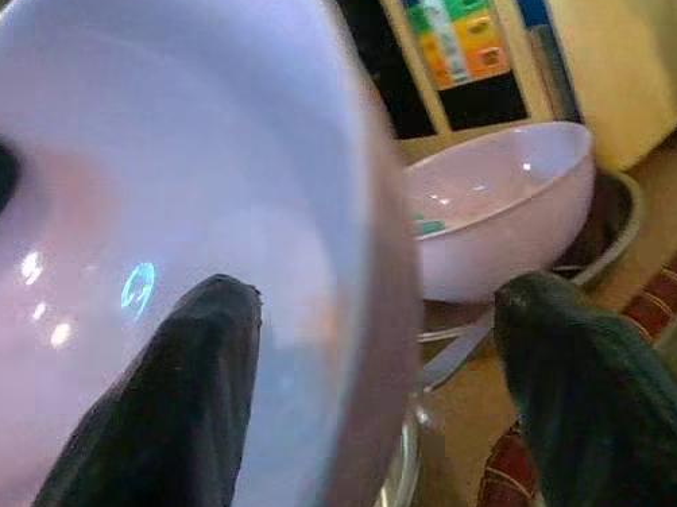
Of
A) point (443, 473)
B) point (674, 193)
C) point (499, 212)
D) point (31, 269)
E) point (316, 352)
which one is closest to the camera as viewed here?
point (316, 352)

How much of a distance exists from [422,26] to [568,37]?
10.5 cm

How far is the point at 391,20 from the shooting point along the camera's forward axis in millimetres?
391

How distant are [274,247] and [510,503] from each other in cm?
13.6

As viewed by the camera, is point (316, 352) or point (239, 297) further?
point (316, 352)

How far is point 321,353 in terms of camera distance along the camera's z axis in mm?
126

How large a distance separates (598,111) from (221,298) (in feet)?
0.99

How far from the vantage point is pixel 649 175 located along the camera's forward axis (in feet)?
1.14

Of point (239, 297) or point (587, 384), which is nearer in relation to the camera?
point (587, 384)

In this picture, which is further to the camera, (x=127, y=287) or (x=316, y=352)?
(x=127, y=287)

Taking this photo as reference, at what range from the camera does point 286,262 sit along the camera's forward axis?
13.6cm

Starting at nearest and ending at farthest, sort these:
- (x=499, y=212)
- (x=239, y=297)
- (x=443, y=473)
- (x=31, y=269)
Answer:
(x=239, y=297)
(x=31, y=269)
(x=443, y=473)
(x=499, y=212)

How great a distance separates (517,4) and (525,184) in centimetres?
10.3

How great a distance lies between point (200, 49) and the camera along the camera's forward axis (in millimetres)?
126

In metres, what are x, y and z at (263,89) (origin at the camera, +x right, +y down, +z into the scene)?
(-0.017, -0.037, 0.123)

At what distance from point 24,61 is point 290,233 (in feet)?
0.26

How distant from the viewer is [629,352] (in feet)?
0.23

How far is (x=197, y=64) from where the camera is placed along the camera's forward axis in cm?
13.0

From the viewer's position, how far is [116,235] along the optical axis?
0.514ft

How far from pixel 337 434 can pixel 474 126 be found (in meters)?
0.35

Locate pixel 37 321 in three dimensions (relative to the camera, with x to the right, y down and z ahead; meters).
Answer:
(-0.089, 0.020, 0.159)

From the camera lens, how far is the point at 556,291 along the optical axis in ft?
0.28

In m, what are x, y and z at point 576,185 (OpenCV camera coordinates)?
(0.115, -0.033, 0.261)
